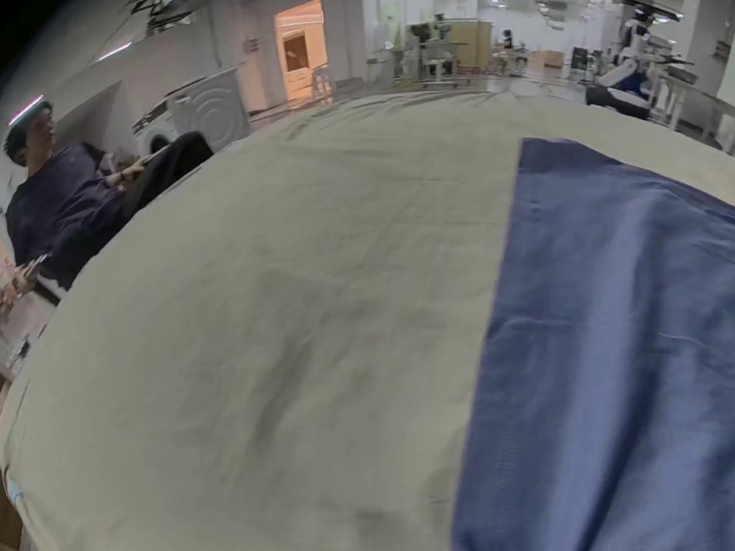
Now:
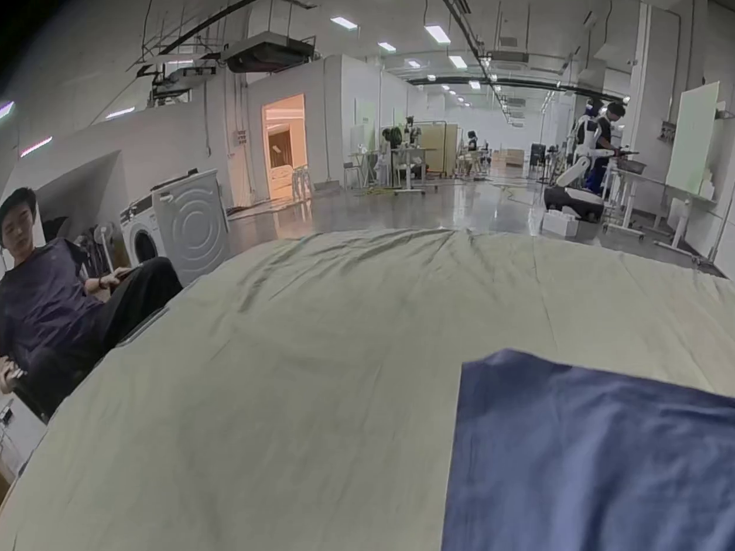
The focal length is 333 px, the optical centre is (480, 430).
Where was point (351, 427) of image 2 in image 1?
[413, 176]
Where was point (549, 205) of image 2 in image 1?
[591, 103]
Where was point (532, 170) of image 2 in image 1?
[572, 72]
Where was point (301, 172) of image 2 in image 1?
[320, 71]
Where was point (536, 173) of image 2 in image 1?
[577, 75]
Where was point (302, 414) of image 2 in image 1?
[362, 175]
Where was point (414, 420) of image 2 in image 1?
[477, 173]
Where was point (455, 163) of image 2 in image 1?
[489, 59]
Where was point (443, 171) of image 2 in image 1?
[475, 67]
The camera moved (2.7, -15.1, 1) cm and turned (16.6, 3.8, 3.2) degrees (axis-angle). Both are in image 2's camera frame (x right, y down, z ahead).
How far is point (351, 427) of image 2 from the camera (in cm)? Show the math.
Match in image 1: (413, 176)
Lens distortion: too large to triangulate
Estimated depth ≈ 29.3 cm
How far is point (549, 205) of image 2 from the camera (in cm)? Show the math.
Match in image 1: (591, 103)
Lens distortion: too large to triangulate
Estimated depth ≈ 317.0 cm
